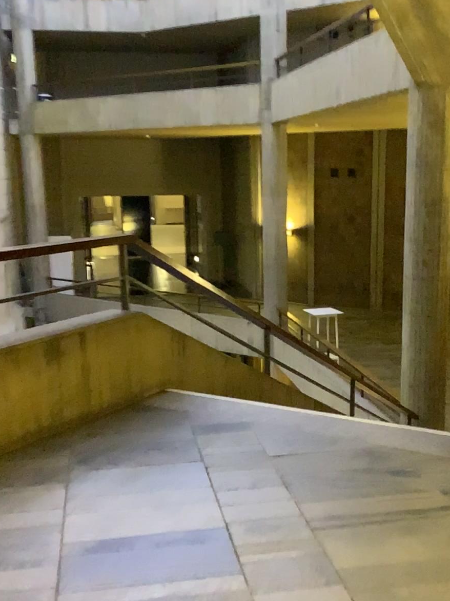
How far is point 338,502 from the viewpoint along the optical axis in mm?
3216

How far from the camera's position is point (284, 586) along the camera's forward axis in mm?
2576

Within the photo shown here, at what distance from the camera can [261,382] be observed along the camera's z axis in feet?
16.2

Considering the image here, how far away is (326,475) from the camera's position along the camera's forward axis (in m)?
3.51

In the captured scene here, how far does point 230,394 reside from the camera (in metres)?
4.74

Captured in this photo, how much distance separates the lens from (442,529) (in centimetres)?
295

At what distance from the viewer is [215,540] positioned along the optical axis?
9.55ft

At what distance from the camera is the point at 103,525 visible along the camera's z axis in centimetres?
306

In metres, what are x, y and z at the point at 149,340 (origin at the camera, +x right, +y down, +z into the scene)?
(-0.44, 0.24, 4.83)

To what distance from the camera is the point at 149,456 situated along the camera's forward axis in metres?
3.77
